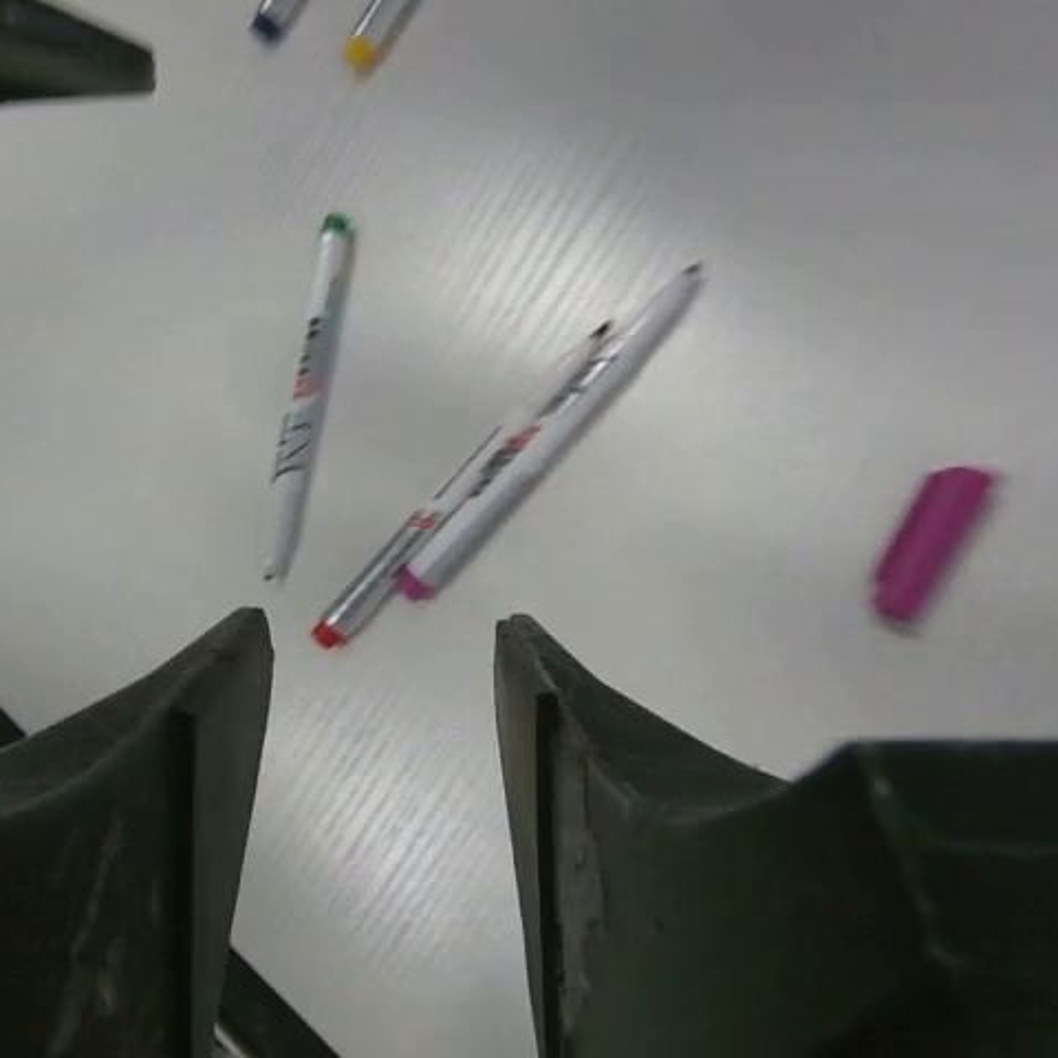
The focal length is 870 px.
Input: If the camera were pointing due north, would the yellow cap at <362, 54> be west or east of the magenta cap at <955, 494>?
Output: west
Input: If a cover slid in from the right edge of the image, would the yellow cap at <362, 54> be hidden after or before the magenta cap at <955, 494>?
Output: after
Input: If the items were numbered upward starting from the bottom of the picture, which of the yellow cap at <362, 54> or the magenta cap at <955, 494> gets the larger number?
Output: the yellow cap
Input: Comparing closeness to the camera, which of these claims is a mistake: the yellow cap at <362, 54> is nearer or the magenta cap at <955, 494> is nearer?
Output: the yellow cap is nearer
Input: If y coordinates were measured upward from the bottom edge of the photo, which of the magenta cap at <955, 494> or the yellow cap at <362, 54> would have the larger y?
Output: the yellow cap
